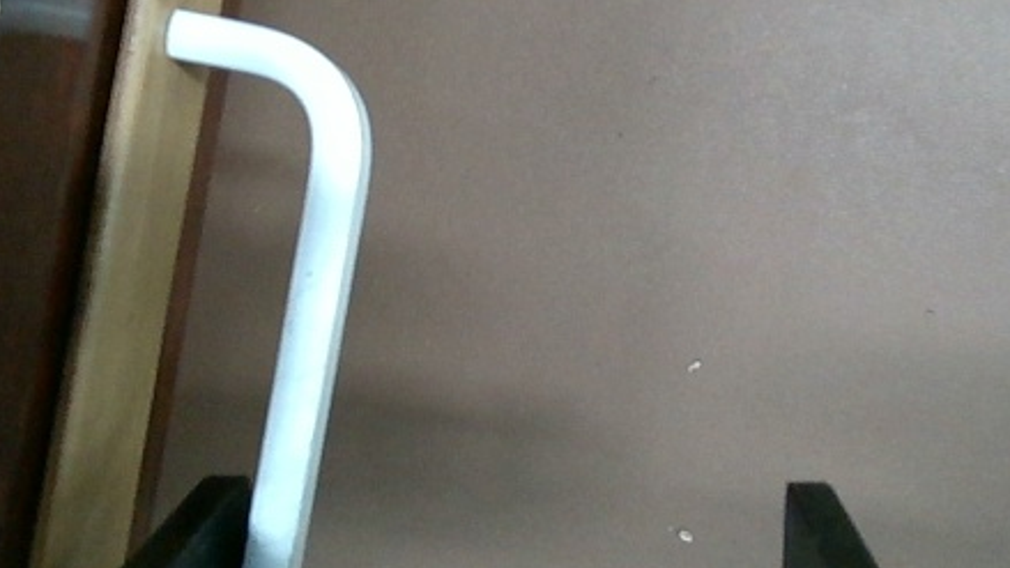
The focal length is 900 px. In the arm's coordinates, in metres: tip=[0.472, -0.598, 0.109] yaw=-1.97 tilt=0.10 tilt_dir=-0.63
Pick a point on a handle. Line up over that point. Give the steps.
Handle: at (307, 323)
Spot straight below the gripper: (537, 392)
Offset right in the picture ≈ -0.028 m
Offset up in the picture ≈ 0.043 m
Picture right, in the arm's axes = (cos(yaw), sin(yaw)) = (cos(-1.97), sin(-1.97)) = (-0.389, -0.921)
Picture up, in the arm's axes = (-sin(yaw), cos(yaw)) = (0.921, -0.389)
Move = offset right × picture right + offset up × picture up = -0.028 × (-0.389, -0.921) + 0.043 × (0.921, -0.389) = (0.050, 0.009) m
Target = tip + move = (0.472, -0.598) + (0.050, 0.009) = (0.522, -0.589) m
Length of the move = √(0.050² + 0.009²) = 0.051 m
Lined up already (within 0.02 m)? 0.051 ≥ 0.02, so no
